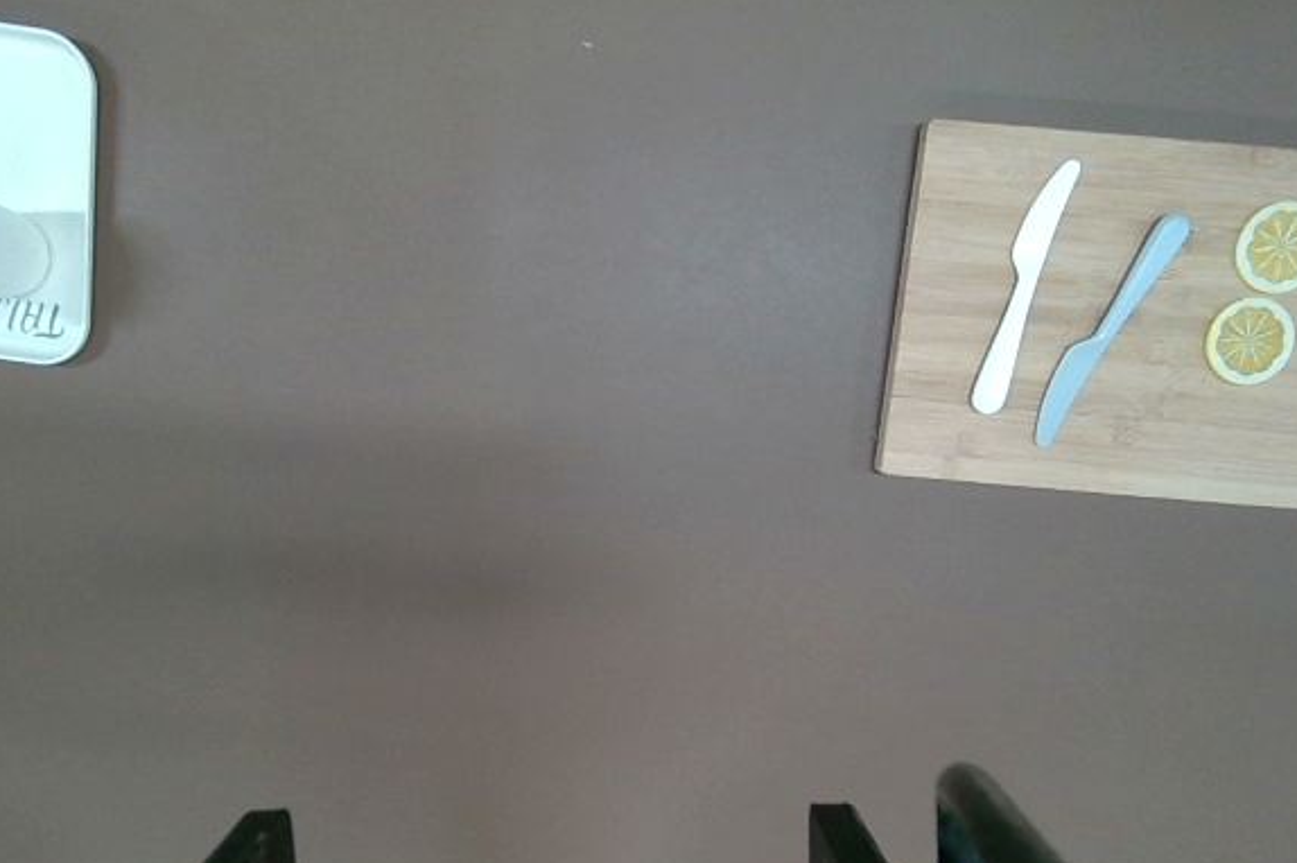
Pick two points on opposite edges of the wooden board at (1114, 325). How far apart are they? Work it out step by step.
Real size ≈ 24.0 cm
Opposite edges: (1100, 492), (1131, 136)
Size in the image = √((1131 - 1100)² + (492 - 136)²) = 357 px
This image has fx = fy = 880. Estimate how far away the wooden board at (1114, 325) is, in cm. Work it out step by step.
Distance from the camera = focal length × real size / size in the image = 880 × 24.0 / 357 = 59.2 cm
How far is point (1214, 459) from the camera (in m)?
0.614
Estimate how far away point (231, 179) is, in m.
0.595
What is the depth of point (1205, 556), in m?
0.634
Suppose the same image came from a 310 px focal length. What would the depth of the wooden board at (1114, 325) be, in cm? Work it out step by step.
Distance from the camera = focal length × real size / size in the image = 310 × 24.0 / 357 = 20.8 cm
